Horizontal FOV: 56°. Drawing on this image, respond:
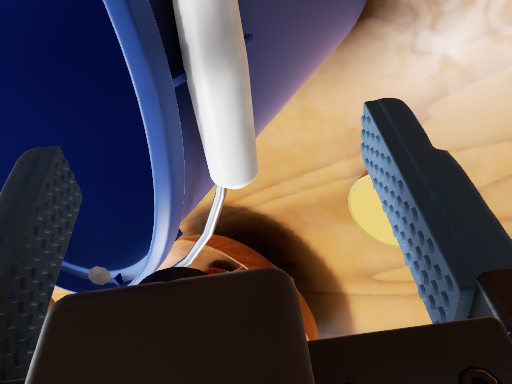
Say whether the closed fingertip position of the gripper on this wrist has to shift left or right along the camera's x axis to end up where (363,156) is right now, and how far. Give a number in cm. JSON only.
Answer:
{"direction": "right", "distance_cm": 3.9}

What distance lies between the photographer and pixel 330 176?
47.1cm

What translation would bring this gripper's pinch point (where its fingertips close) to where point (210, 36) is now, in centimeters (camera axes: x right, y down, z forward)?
(-0.3, -3.5, 1.4)

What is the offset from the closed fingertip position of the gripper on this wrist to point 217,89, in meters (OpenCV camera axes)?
(-0.002, -0.021, 0.023)

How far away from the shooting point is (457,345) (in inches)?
2.30

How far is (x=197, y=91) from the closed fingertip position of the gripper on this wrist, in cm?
3.4

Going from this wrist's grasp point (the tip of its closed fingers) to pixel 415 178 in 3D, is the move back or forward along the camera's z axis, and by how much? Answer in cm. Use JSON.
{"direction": "back", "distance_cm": 3.2}

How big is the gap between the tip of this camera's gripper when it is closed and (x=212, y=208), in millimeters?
70

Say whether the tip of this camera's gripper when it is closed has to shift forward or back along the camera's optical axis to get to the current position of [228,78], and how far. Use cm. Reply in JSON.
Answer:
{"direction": "forward", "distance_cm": 2.2}

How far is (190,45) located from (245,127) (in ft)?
0.106

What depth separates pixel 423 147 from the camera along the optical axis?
0.335 feet

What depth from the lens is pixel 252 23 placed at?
0.198 m

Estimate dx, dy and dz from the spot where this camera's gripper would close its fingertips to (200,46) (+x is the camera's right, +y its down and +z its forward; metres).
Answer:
(-0.006, -0.032, 0.016)

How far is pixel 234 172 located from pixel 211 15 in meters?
0.054

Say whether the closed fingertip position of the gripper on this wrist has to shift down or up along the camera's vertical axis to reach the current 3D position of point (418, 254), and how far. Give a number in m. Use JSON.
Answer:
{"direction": "down", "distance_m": 0.023}

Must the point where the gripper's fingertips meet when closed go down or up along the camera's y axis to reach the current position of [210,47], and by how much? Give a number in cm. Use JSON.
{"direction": "up", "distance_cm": 3.2}

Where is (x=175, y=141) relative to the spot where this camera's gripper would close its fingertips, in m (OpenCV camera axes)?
(-0.016, -0.006, 0.031)

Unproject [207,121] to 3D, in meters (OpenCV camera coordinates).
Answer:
(-0.016, -0.023, 0.158)

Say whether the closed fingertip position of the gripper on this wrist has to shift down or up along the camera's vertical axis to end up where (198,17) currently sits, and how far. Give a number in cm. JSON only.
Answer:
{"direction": "up", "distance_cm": 3.9}
